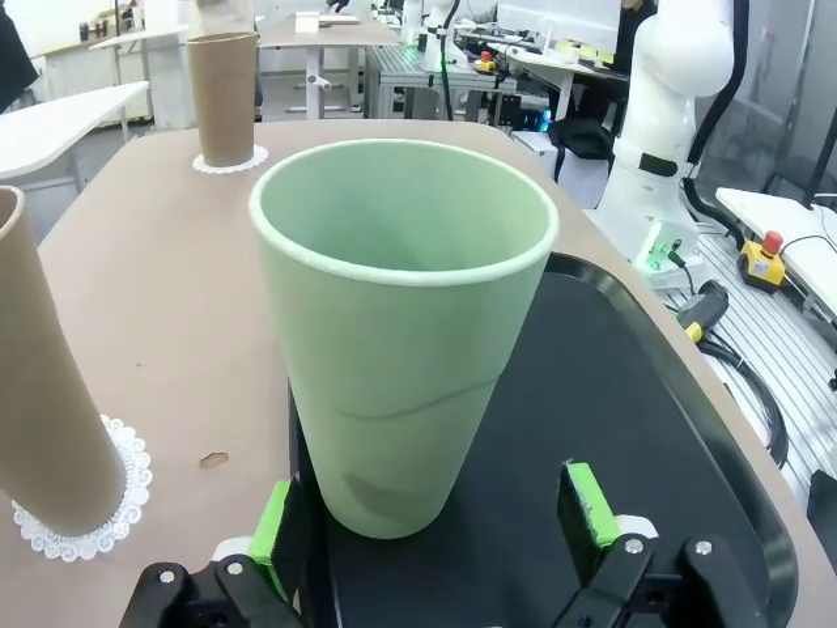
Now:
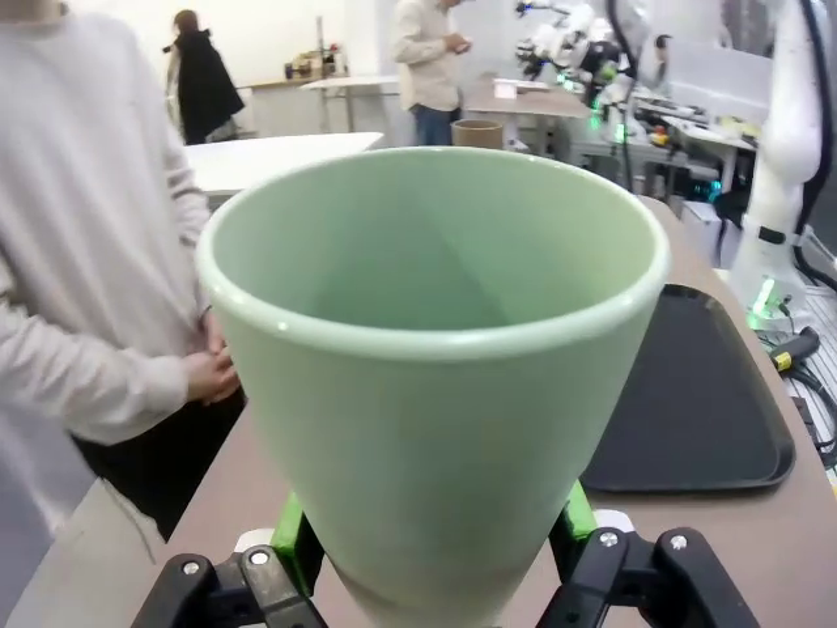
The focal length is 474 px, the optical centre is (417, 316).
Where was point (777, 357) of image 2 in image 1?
[687, 331]
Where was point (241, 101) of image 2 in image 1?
[35, 72]
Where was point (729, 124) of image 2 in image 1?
[566, 48]
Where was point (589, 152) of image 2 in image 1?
[403, 84]
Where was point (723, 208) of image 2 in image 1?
[561, 137]
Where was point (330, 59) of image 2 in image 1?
[127, 14]
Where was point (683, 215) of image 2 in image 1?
[513, 146]
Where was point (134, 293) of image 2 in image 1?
out of view
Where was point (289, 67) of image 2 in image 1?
[84, 28]
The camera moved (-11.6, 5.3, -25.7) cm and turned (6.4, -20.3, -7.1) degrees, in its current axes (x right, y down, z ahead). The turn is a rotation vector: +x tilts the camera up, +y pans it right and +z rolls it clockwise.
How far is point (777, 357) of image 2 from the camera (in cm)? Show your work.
In image 1: (687, 331)
Lens distortion: too large to triangulate
Depth ≈ 62.5 cm
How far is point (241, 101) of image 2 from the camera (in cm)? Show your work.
In image 1: (35, 72)
Lens distortion: too large to triangulate
Depth ≈ 355.8 cm
